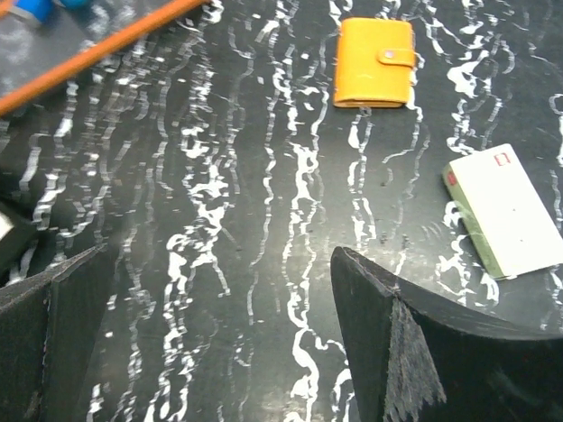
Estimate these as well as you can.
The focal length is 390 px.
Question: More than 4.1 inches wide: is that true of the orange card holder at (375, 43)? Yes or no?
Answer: no

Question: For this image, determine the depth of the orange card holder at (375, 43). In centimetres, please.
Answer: 42.8

